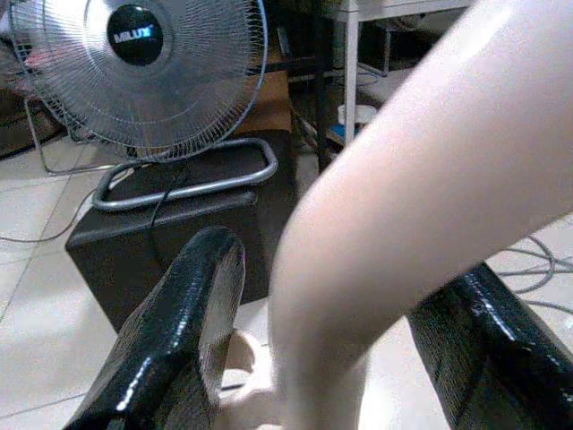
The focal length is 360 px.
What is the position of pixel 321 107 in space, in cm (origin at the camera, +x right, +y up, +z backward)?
(10.1, 30.5, -108.0)

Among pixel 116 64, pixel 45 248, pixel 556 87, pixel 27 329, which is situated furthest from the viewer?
pixel 45 248

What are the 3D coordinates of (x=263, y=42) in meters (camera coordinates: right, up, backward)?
(-0.047, 0.317, -0.683)

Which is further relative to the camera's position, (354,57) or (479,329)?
(354,57)

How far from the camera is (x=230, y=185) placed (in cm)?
75.5

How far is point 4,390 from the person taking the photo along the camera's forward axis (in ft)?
2.544

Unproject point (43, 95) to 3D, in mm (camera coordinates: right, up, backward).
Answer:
(-455, 212, -667)

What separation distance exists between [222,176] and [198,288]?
750 millimetres

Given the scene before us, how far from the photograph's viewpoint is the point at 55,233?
120.1 cm

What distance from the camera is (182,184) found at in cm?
78.9

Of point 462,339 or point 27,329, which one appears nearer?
point 462,339

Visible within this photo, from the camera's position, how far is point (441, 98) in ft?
0.201

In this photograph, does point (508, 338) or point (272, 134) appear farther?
point (272, 134)

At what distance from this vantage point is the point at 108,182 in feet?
2.730

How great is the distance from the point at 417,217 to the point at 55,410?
928 millimetres

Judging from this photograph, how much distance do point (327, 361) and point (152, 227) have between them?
705 millimetres

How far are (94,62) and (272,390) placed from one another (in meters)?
0.725

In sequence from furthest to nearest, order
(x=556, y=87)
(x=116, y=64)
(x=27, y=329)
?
1. (x=27, y=329)
2. (x=116, y=64)
3. (x=556, y=87)

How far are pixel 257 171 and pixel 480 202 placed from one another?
29.51 inches

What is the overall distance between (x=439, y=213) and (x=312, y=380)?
0.039m

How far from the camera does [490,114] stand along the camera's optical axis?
59 millimetres

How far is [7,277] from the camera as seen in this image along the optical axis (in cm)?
104.8

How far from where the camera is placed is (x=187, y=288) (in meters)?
0.065
